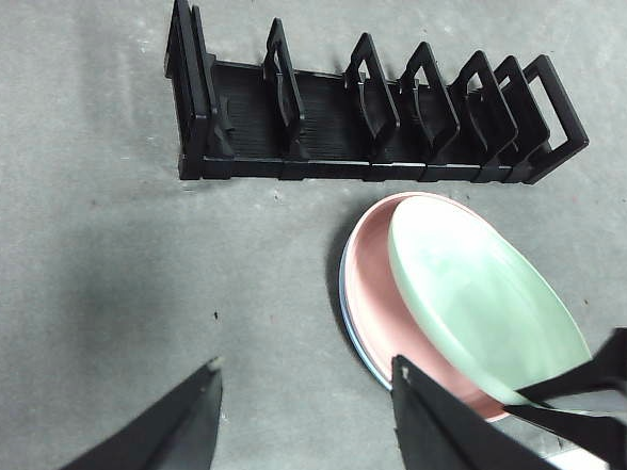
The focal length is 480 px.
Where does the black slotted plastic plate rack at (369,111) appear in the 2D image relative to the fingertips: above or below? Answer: The black slotted plastic plate rack at (369,111) appears above the fingertips in the 2D image.
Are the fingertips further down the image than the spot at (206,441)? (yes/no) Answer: No.
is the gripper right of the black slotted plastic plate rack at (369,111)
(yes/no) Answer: no
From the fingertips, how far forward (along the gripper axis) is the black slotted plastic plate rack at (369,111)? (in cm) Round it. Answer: Roughly 38 cm ahead of the tips.
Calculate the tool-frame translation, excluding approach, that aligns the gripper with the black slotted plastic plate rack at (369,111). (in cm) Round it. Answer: Move the gripper 6 cm right and 4 cm up.
